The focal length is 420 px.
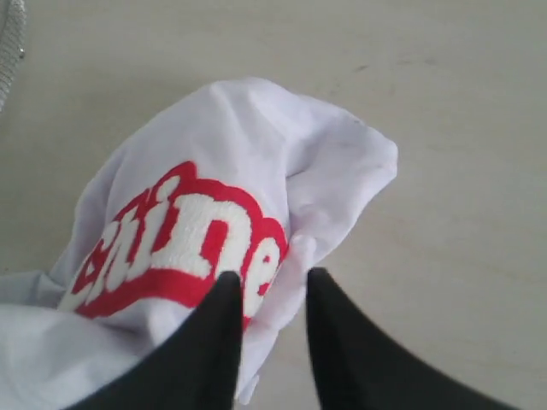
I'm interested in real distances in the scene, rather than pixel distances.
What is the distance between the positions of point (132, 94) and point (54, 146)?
85 mm

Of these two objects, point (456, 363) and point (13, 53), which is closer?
point (456, 363)

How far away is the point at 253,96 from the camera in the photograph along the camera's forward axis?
26.8 centimetres

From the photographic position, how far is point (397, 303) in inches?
10.53

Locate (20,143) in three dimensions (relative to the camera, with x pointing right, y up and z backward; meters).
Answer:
(-0.231, 0.041, -0.391)

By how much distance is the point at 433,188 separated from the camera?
27.8 centimetres

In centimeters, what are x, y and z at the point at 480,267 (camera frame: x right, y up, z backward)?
(12.7, -4.9, -25.9)

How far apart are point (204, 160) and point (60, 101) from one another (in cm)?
23.3

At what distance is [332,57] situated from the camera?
32.4cm

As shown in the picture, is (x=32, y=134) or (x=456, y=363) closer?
(x=456, y=363)

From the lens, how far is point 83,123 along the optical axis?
0.38m

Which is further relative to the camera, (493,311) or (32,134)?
(32,134)

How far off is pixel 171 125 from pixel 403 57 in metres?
0.17

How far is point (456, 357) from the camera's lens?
0.25 m

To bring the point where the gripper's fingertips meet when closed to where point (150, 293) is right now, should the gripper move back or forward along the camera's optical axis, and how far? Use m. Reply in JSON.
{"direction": "forward", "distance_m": 0.064}

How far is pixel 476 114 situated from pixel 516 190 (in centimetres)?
5.6

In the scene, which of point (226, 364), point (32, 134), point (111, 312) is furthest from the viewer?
point (32, 134)

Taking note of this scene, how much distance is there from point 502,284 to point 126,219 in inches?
8.72

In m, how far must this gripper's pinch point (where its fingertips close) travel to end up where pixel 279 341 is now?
0.18

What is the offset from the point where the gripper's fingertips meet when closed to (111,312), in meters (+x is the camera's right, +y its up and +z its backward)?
(-0.075, -0.023, -0.074)

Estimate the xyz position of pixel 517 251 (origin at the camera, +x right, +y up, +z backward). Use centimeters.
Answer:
(14.7, -3.8, -25.6)

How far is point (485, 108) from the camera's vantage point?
0.927 ft

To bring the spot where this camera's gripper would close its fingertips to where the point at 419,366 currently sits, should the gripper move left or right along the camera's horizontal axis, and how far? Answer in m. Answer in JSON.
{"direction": "right", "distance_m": 0.023}

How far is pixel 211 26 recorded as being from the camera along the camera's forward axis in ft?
1.20

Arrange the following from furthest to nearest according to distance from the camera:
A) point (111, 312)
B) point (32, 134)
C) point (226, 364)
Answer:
point (32, 134), point (111, 312), point (226, 364)

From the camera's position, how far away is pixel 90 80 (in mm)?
387

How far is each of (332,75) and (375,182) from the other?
0.11m
